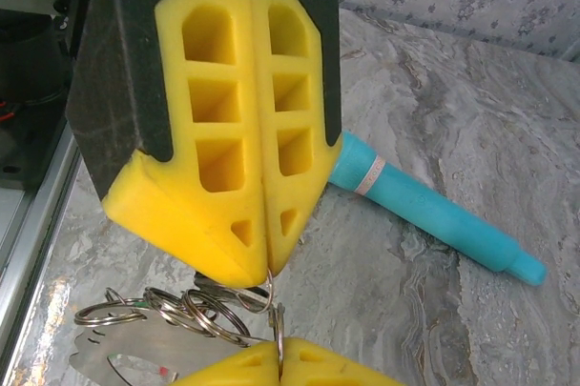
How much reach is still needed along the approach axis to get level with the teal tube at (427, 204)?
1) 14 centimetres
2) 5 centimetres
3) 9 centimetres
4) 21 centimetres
4
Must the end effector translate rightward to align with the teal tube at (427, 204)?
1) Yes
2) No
1
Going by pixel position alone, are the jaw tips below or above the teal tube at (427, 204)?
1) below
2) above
1
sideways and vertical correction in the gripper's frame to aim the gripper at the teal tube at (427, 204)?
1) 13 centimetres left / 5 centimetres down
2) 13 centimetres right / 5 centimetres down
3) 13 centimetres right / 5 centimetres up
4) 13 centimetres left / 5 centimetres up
2
